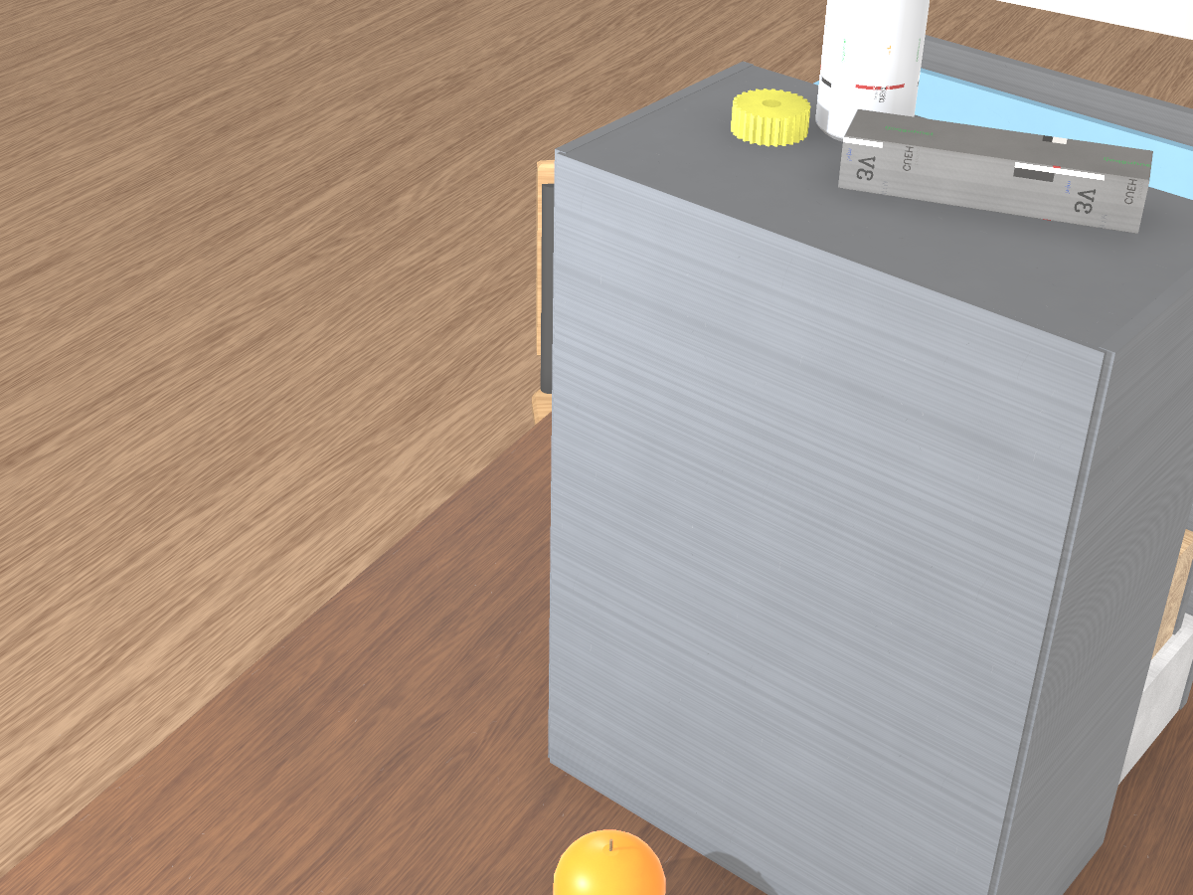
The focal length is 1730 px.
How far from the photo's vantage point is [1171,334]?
3.298ft

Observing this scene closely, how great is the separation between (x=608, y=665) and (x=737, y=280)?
37.9cm

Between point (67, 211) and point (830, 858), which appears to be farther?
point (67, 211)

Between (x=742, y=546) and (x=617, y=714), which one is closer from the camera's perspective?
(x=742, y=546)

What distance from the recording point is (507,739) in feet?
4.798

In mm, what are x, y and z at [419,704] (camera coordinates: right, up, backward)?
(-154, -223, -1496)

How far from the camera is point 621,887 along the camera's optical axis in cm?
124.0

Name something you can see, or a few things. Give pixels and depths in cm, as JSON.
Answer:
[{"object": "box", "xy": [996, 170], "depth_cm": 106.3}]

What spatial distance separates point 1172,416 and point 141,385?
2866 mm

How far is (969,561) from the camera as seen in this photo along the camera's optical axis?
3.470 feet

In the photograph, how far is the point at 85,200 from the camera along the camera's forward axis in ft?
14.252

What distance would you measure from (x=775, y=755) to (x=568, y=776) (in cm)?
23.9

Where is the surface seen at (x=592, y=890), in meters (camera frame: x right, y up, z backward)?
(-0.003, -0.318, -1.240)

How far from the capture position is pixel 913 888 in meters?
1.217

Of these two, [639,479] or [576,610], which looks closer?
[639,479]

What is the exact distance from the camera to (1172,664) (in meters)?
1.412

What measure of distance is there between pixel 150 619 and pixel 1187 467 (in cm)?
219.2

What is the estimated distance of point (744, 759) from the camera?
1276 mm
